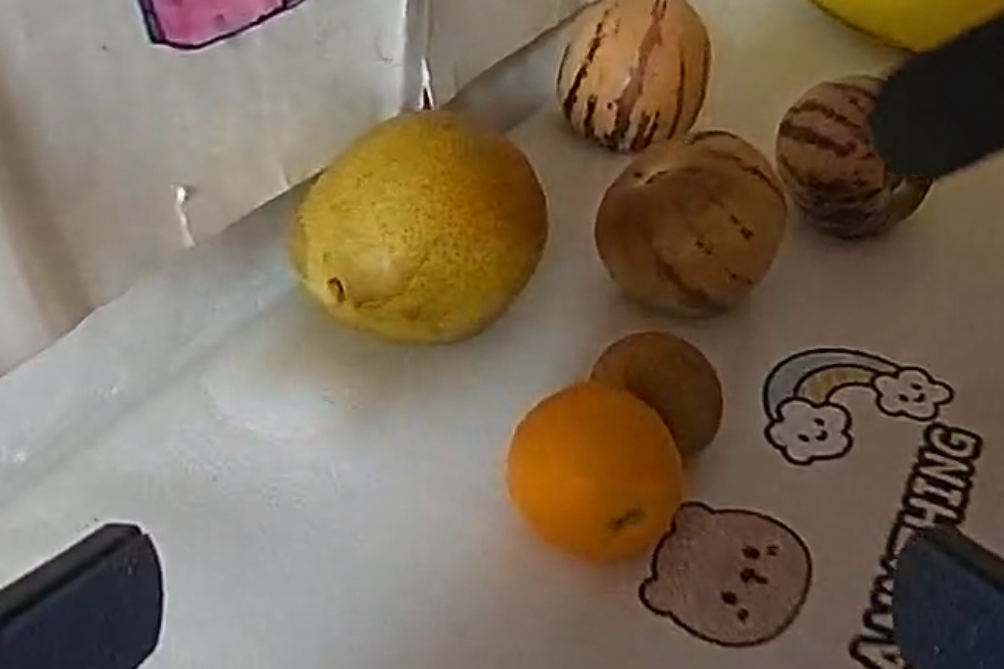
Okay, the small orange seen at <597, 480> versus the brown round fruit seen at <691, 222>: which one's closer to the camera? small orange
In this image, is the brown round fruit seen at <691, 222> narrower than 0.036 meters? no
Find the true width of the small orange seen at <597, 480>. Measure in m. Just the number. 0.034
